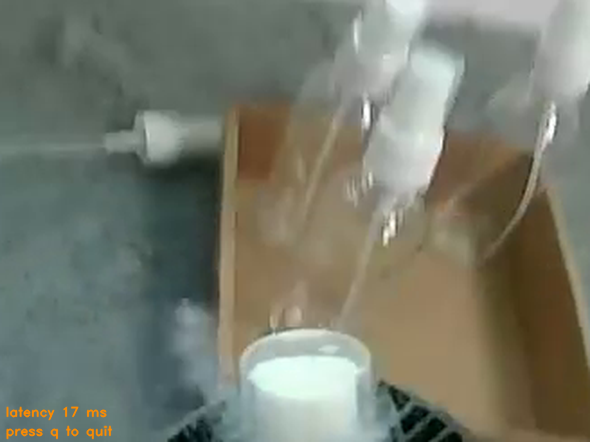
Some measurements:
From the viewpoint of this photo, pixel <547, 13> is 51.5 cm away.
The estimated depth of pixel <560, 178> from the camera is 44.0 cm.
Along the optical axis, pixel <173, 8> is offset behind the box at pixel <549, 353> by 11.1 cm.
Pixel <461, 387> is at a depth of 34.2 cm.
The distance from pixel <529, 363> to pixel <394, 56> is 15.8 cm.
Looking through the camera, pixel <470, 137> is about 38.3 cm away.
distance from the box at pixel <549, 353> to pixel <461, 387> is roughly 4.2 cm
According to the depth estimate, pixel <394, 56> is 28.0 cm from the camera.
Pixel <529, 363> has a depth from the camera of 35.7 cm.
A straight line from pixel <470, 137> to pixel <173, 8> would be 18.3 cm long.
